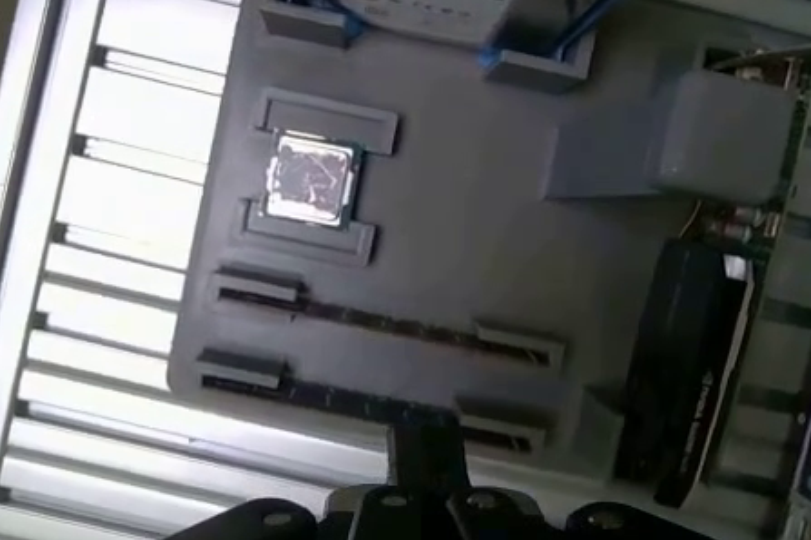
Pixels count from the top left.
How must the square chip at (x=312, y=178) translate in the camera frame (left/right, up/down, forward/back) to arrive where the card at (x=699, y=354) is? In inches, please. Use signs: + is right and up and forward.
[5.2, -2.5, -2.1]
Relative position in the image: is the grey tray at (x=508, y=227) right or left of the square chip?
right
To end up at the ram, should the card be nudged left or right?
left
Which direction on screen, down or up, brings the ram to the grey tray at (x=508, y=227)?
up
